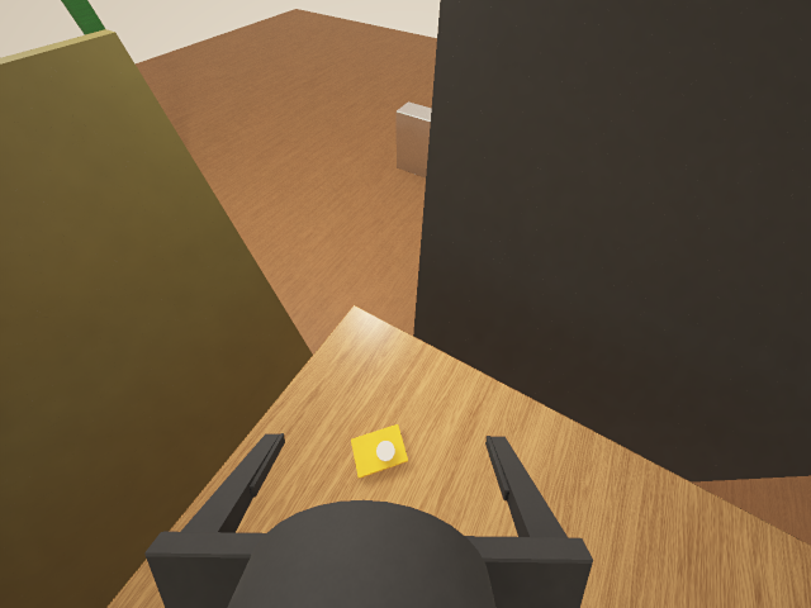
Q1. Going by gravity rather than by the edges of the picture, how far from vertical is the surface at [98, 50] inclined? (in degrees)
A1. 0°

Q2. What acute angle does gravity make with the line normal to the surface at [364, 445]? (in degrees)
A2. 0°

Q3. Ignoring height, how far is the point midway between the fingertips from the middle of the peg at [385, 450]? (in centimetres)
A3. 3.9 centimeters

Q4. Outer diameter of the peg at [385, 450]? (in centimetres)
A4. 2.7 centimeters

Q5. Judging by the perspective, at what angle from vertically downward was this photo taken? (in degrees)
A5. 33°

